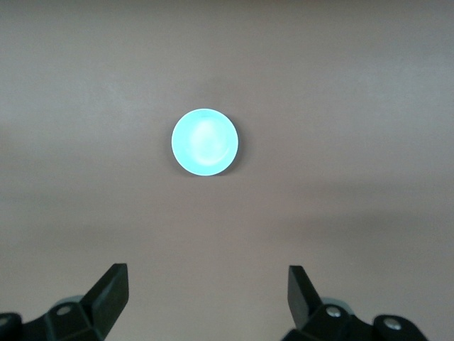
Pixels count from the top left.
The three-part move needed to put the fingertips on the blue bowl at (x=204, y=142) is 3 cm left, 7 cm up and 38 cm forward.
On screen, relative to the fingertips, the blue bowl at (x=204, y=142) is higher.
